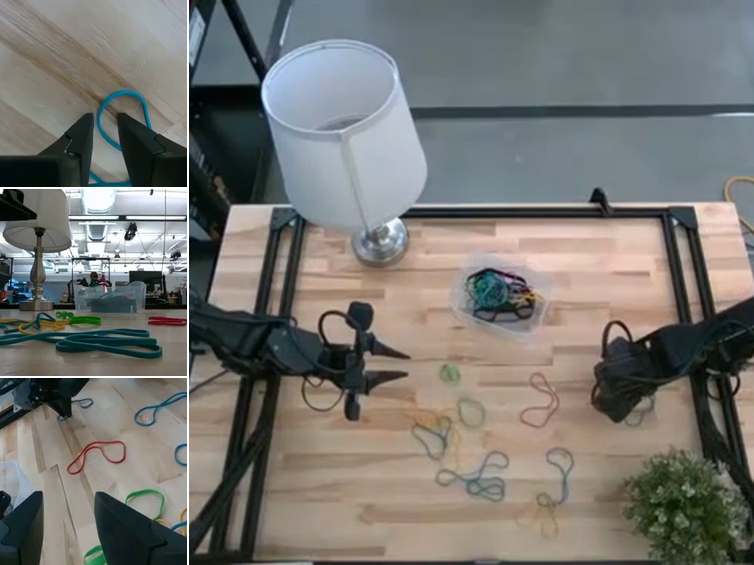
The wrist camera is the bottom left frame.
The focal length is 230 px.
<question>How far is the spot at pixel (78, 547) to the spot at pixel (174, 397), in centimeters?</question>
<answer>approx. 31.5cm</answer>
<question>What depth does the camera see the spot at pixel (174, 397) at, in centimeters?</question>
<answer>approx. 43.6cm</answer>
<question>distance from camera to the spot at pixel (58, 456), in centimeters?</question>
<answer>approx. 45.6cm</answer>
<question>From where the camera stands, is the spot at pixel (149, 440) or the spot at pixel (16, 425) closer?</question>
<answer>the spot at pixel (149, 440)</answer>
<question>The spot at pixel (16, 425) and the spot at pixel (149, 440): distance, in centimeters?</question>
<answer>approx. 39.4cm</answer>
